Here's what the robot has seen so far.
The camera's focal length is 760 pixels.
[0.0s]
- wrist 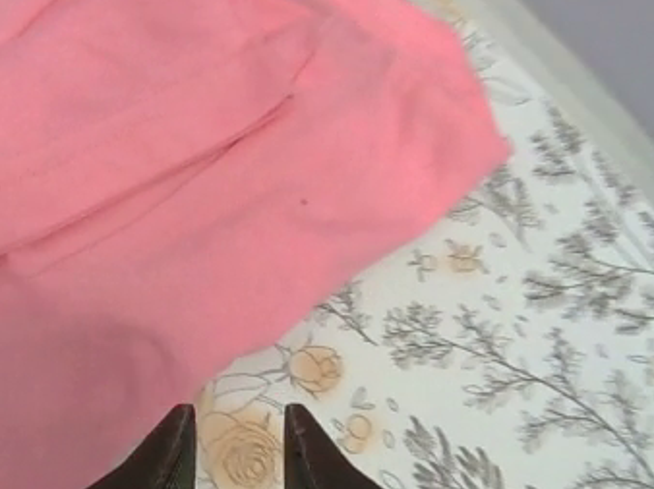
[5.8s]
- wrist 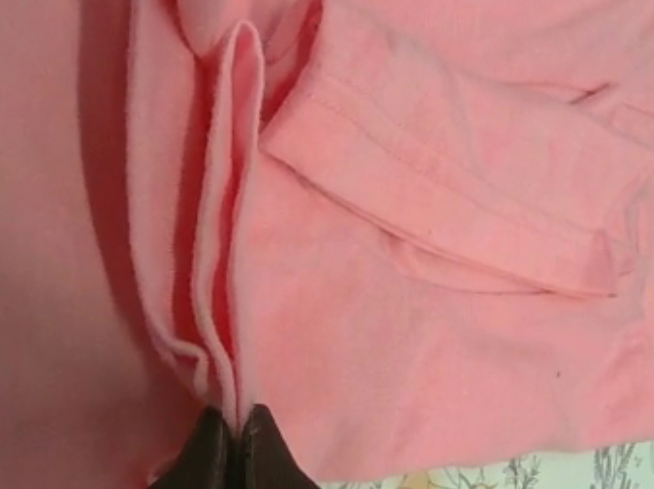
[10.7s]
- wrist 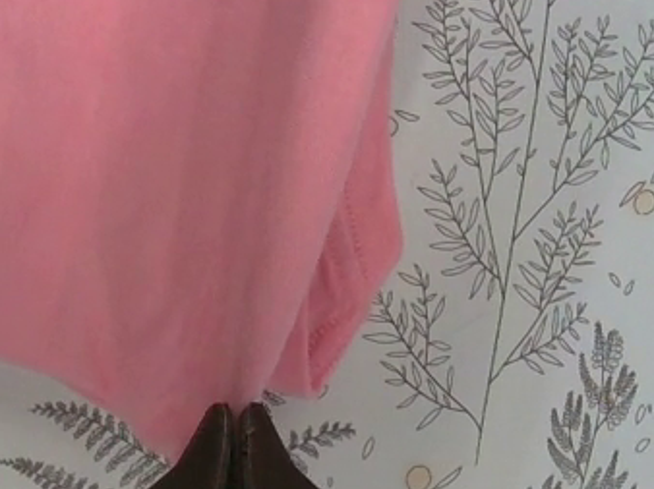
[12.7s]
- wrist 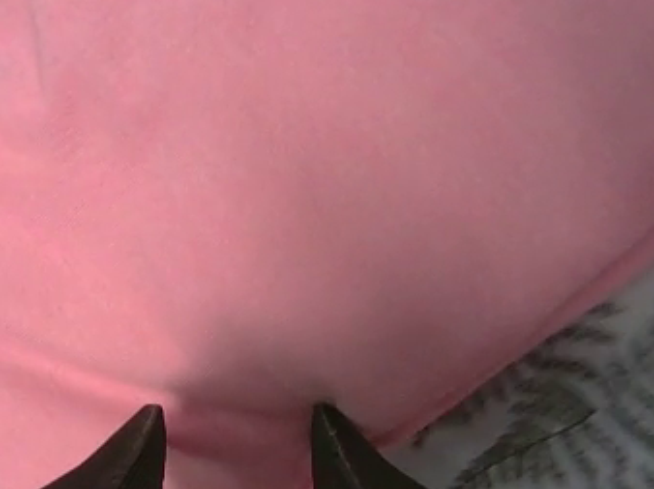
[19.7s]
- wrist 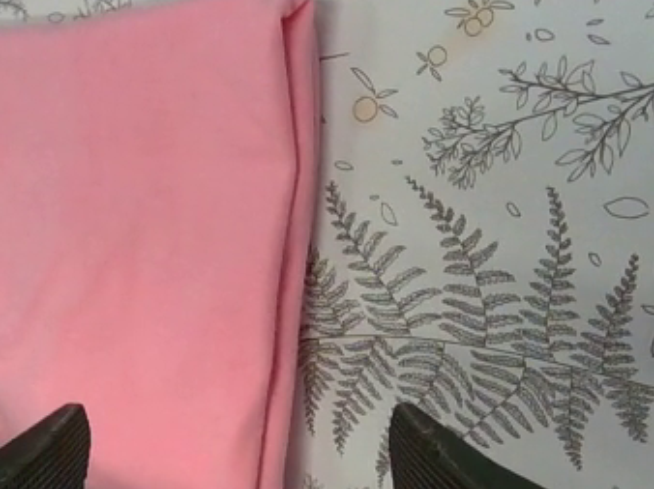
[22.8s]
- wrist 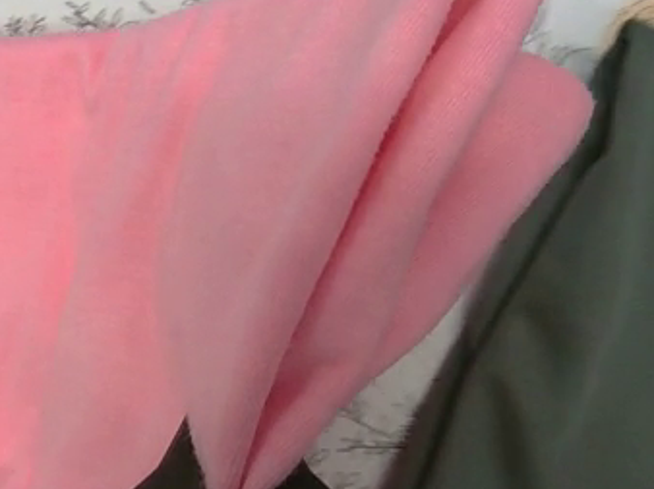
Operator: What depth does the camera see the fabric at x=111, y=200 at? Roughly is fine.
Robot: ~215 millimeters
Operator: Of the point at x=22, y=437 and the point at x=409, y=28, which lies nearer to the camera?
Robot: the point at x=409, y=28
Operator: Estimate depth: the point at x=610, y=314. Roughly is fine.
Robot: ~216 millimeters
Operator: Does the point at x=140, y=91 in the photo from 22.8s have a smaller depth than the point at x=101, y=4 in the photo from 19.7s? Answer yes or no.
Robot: yes
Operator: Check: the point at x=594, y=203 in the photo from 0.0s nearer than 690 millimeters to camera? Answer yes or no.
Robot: yes
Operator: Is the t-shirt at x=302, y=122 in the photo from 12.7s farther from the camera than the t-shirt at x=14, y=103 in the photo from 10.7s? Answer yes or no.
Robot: no
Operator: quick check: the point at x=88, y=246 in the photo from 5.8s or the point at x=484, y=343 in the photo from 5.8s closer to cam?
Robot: the point at x=88, y=246 in the photo from 5.8s
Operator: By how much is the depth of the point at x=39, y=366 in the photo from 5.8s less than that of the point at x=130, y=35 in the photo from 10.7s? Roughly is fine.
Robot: 34 millimeters
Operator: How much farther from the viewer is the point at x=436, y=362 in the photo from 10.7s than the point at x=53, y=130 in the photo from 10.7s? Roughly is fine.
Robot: ~47 millimeters
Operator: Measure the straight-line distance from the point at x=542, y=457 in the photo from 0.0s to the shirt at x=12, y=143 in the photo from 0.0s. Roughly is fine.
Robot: ~217 millimeters
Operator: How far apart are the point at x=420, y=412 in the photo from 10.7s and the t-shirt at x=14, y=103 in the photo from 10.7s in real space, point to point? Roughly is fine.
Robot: ~142 millimeters
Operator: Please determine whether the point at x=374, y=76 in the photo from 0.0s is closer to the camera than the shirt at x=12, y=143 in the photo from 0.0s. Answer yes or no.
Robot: no
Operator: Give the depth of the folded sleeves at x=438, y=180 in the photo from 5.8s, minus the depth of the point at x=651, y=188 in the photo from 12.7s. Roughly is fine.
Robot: 106 millimeters
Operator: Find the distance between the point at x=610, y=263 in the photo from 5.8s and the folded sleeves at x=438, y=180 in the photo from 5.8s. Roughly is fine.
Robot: ~106 millimeters
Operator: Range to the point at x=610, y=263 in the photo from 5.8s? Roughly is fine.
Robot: ~291 millimeters
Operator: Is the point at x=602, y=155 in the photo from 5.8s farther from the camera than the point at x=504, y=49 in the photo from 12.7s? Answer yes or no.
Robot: yes
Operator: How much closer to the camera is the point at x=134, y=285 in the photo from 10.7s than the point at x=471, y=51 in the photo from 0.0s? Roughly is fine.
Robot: 113 millimeters
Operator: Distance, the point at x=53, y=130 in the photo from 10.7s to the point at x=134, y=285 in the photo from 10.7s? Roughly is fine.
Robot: ~42 millimeters
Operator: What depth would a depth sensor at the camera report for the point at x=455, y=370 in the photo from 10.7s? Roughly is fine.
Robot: ~230 millimeters
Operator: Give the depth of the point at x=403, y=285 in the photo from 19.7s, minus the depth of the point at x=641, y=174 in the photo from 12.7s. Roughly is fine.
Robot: 131 millimeters
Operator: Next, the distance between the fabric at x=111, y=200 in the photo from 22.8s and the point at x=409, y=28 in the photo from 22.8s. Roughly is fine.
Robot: ~135 millimeters
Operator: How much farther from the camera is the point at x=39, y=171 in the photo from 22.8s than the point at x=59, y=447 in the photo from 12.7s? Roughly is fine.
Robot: 74 millimeters
